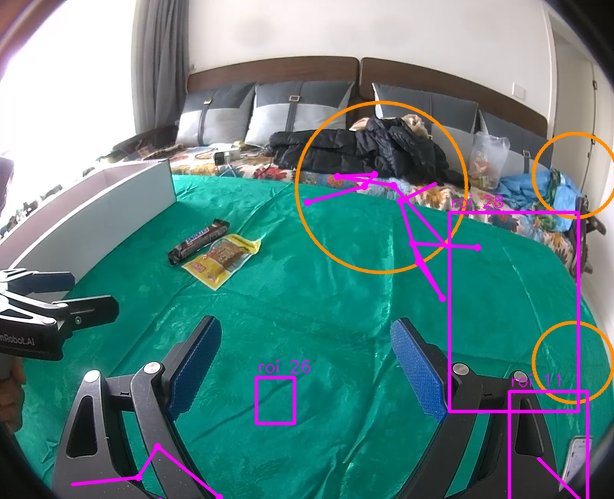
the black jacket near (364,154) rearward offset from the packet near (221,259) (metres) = 0.56
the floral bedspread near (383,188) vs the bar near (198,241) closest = bar
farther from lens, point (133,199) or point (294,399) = point (133,199)
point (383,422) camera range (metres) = 0.14
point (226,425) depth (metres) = 0.14
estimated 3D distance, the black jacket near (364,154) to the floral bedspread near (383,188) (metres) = 0.21
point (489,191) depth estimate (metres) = 0.82
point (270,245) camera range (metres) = 0.33
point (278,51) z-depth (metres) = 1.07
